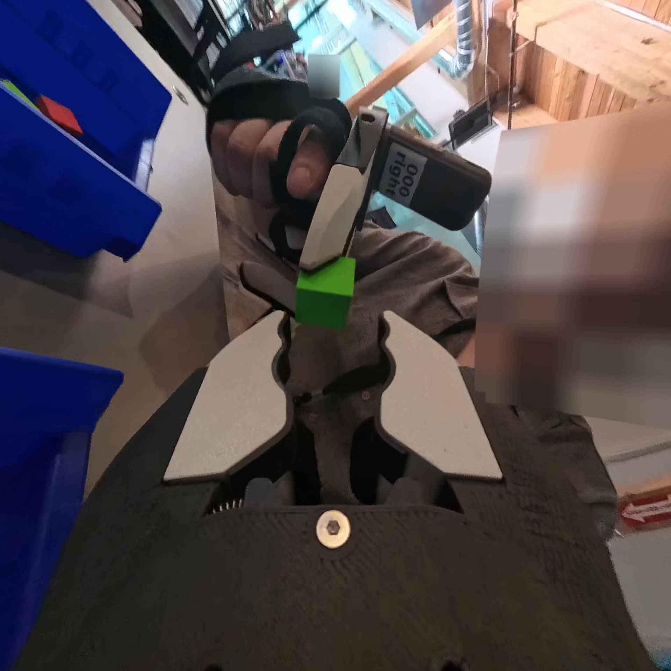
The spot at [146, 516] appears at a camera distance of 2 inches.
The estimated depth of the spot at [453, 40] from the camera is 134 inches.
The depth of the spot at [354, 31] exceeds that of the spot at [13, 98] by 182 inches.
